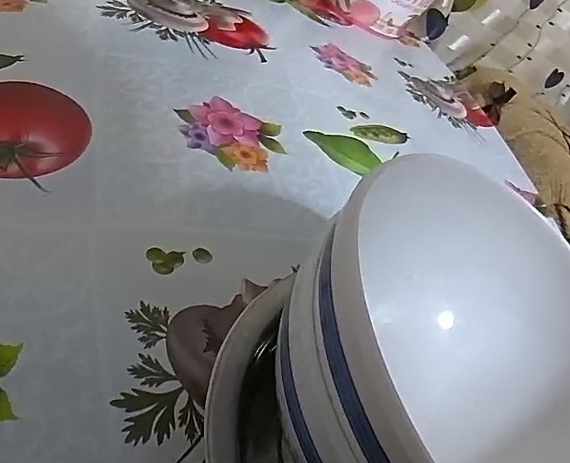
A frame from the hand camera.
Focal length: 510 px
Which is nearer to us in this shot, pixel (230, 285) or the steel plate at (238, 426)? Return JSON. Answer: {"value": "steel plate at (238, 426)"}
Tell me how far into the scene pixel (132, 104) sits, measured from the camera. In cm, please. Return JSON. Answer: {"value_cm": 23.6}
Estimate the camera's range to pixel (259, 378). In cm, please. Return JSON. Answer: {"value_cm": 12.4}
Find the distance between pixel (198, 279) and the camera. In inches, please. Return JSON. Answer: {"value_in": 7.4}
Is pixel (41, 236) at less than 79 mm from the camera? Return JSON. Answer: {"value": false}
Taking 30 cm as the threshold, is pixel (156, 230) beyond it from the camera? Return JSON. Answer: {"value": false}
